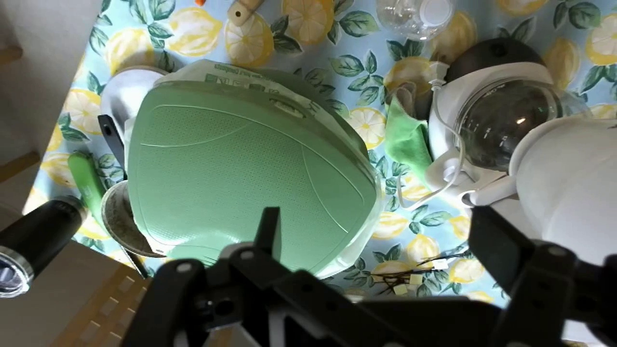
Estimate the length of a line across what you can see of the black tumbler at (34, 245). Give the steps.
True size ≈ 8.3 cm
Endpoints: (10, 225), (52, 260)
Size in pixels = √((52 − 10)² + (260 − 225)²) = 55 px
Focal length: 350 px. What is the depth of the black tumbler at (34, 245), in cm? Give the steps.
Depth = focal length × true size / size in pixels = 350 × 8.3 / 55 = 52.8 cm
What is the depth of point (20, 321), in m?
1.221
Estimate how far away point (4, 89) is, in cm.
127.7
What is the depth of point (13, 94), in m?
1.283
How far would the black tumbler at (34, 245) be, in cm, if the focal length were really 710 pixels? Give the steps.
Depth = focal length × true size / size in pixels = 710 × 8.3 / 55 = 107.1 cm
